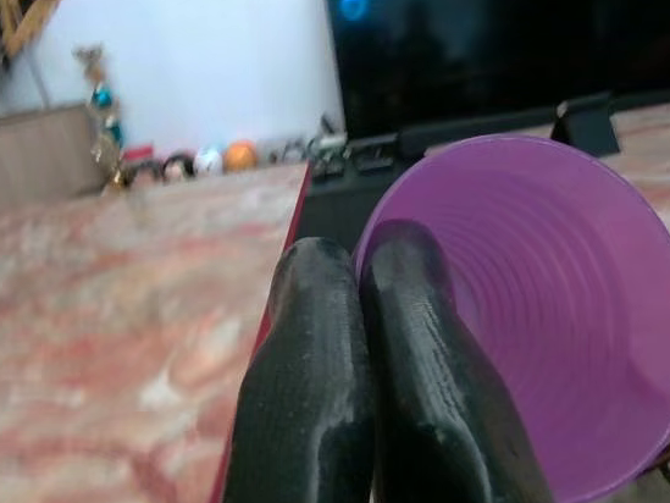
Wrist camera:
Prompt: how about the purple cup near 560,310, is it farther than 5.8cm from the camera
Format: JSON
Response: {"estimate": true}

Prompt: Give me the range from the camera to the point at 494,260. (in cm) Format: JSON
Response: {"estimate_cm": 14.4}

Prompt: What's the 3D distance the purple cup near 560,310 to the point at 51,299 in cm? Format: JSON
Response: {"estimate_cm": 56.7}

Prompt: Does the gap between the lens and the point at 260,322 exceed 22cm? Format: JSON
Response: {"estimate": true}

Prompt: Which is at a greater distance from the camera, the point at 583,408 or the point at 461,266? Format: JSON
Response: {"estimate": "point at 461,266"}

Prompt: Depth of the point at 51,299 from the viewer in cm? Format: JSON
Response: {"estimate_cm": 55.1}

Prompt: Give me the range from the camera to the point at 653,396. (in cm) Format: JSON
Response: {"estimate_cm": 10.2}

